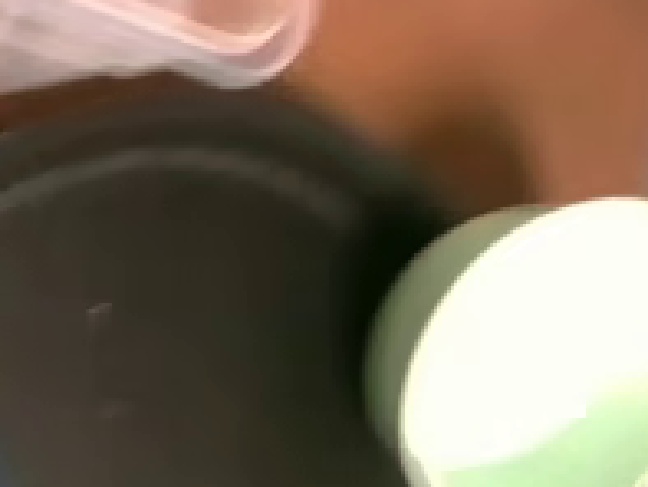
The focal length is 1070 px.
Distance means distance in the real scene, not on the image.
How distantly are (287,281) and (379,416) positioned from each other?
0.195 feet

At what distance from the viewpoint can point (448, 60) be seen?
43.3 cm

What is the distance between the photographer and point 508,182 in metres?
0.459

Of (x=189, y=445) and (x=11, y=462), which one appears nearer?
(x=11, y=462)

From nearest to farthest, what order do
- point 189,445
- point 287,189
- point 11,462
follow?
point 11,462 → point 189,445 → point 287,189

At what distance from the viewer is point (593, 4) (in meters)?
0.501

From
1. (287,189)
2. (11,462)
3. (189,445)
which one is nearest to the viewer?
(11,462)

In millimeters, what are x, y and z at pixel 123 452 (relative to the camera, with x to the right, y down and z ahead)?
(-60, 62, 314)

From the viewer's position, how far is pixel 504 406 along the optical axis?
0.417 metres

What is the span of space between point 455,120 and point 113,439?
0.639 ft

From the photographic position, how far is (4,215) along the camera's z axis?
28.4 centimetres

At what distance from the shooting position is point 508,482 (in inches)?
15.99

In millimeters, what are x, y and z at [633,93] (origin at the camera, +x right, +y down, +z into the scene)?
(130, -63, 525)

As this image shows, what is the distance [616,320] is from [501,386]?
1.79 inches

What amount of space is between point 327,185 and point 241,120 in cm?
4.8

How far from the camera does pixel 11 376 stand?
286 mm

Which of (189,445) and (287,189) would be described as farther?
(287,189)

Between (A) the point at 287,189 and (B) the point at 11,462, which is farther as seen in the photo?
(A) the point at 287,189

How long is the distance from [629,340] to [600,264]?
39 mm

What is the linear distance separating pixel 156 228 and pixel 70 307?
0.039 m

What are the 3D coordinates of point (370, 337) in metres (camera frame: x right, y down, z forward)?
(0.014, 0.034, 0.393)

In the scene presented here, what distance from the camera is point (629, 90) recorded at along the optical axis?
1.716 ft

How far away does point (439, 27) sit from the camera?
16.88 inches
